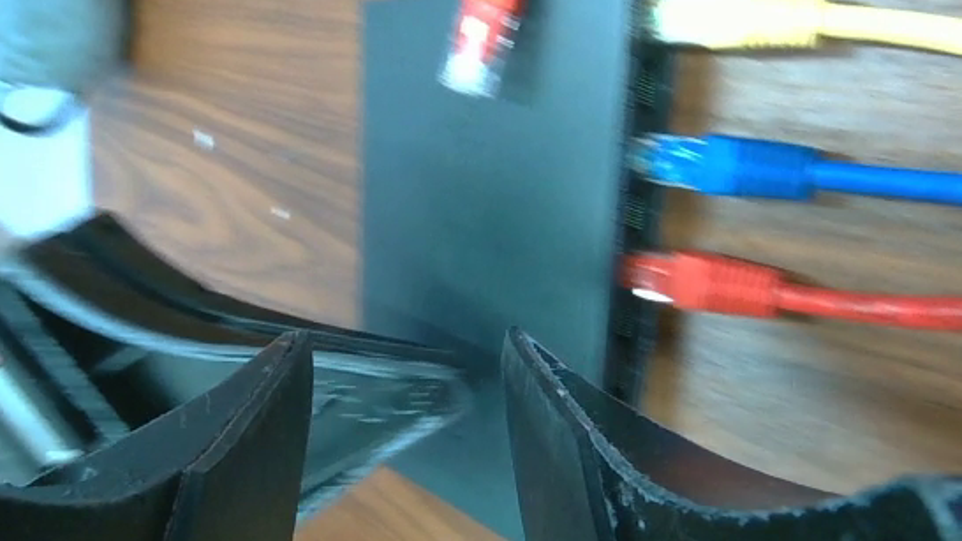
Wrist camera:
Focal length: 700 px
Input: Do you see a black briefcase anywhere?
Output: No
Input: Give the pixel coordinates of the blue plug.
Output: (x=710, y=163)
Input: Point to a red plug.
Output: (x=698, y=281)
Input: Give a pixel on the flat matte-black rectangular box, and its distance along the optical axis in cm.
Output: (x=487, y=182), 19.2 centimeters
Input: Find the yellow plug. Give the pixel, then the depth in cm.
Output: (x=725, y=14), 14.7 centimeters
